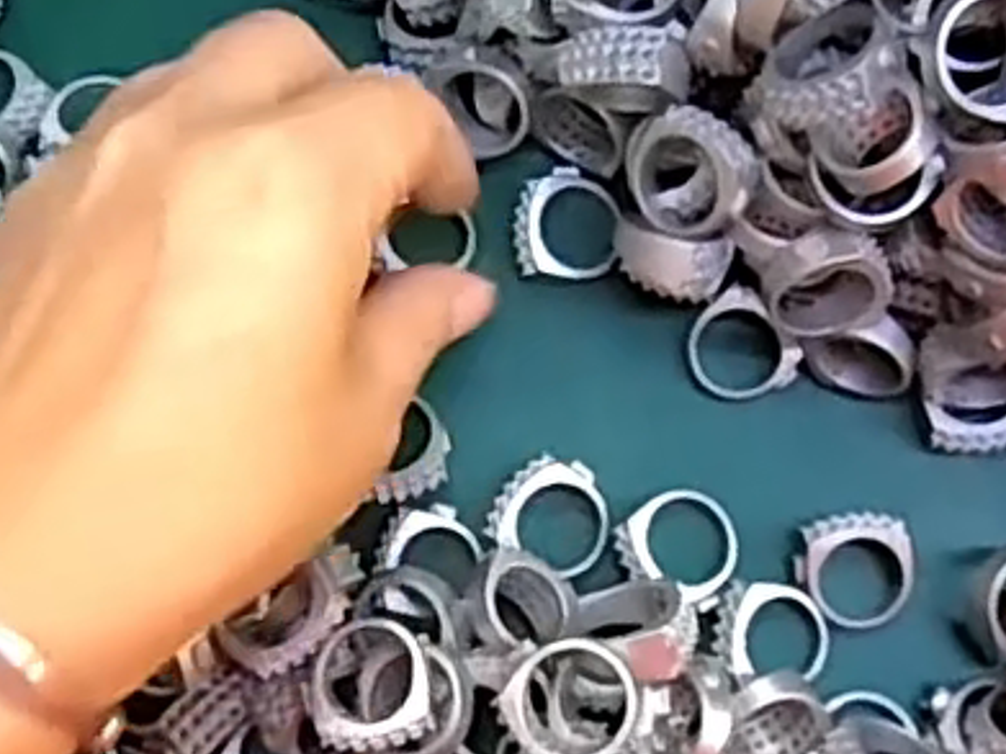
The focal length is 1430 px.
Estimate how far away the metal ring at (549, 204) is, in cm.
30.6
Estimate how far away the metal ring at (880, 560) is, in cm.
29.1
